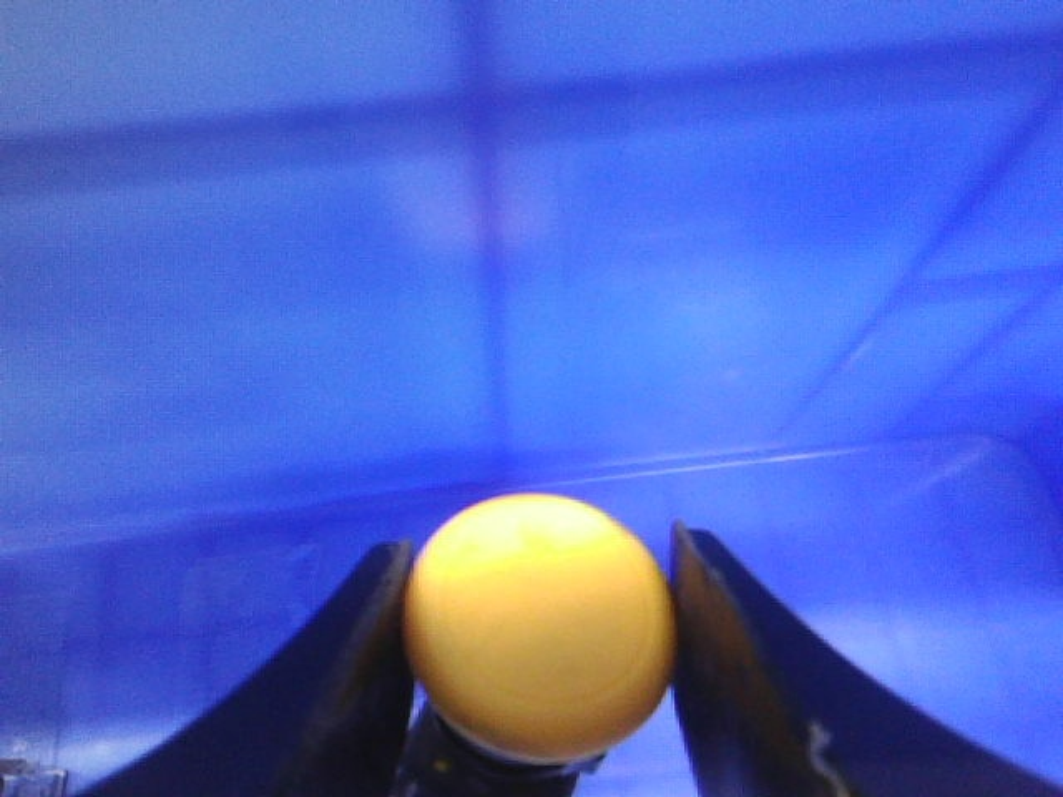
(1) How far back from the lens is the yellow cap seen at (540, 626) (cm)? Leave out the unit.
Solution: 9.9
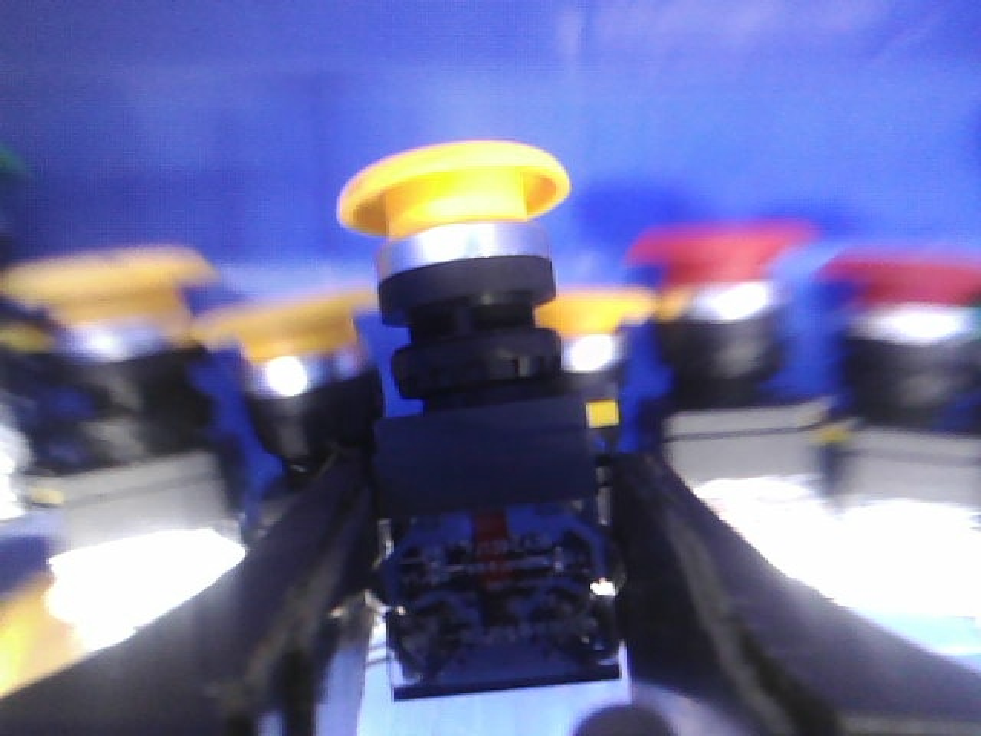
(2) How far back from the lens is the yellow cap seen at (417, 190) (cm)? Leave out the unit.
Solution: 12.1
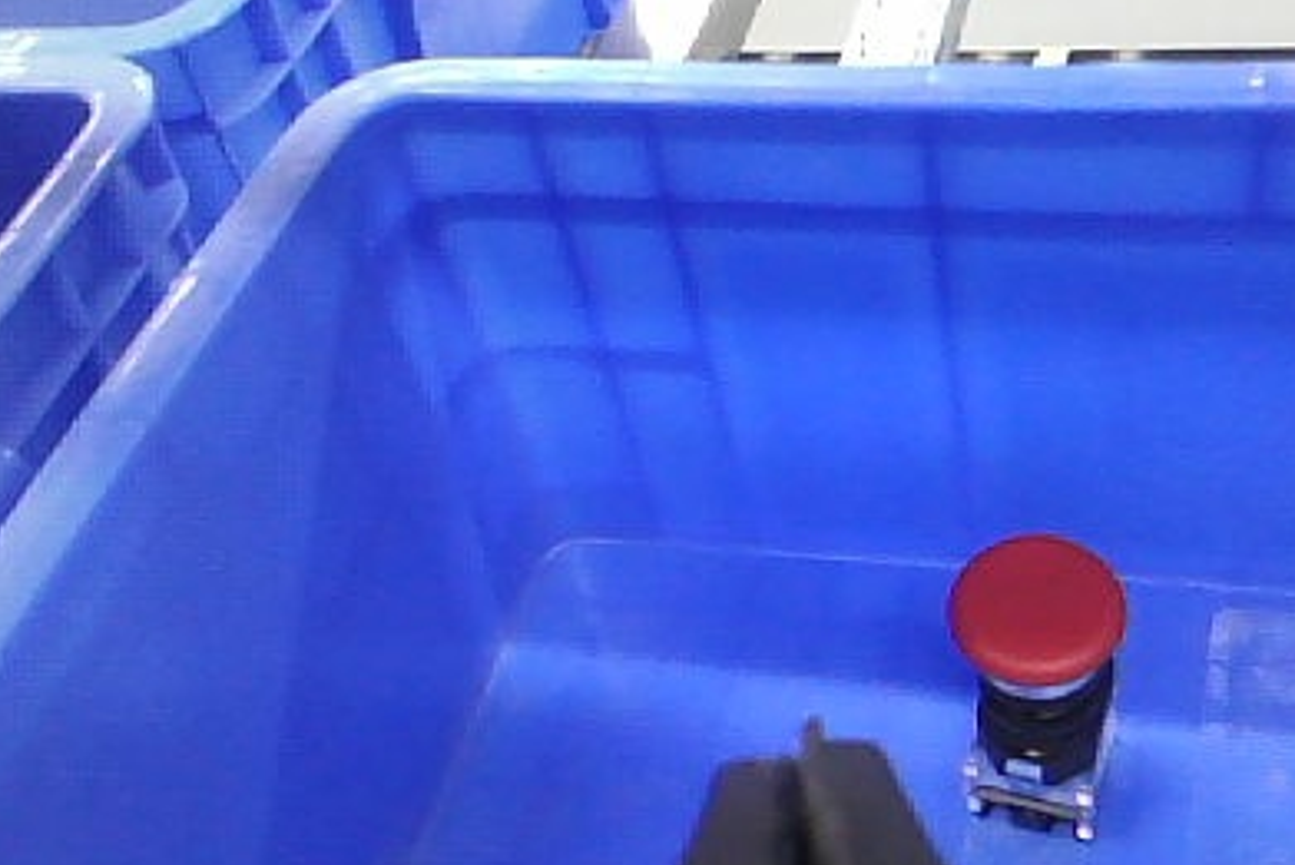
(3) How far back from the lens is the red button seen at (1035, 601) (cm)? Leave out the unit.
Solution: 35.2
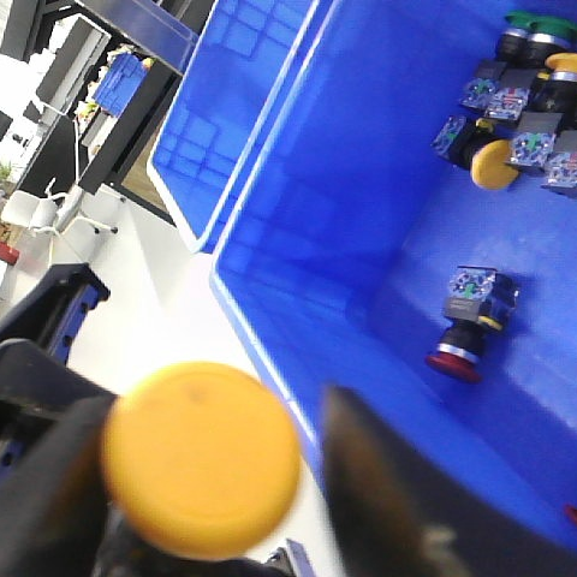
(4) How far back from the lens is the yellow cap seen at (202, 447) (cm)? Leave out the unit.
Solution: 9.9
